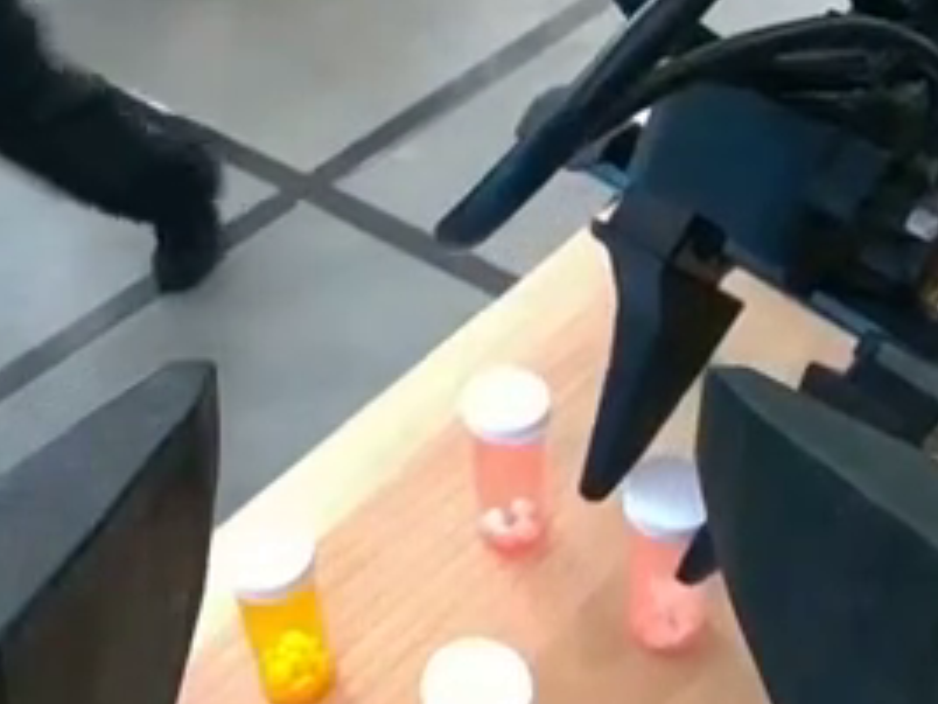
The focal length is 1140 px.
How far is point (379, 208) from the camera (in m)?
2.335
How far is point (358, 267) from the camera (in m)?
2.186
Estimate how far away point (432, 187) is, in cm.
237.4
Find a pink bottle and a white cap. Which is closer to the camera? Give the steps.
Pink bottle: pixel (505, 394), depth ≈ 35.1 cm
White cap: pixel (477, 688), depth ≈ 27.1 cm
Comparison: 27.1 < 35.1
Closer to the camera: white cap
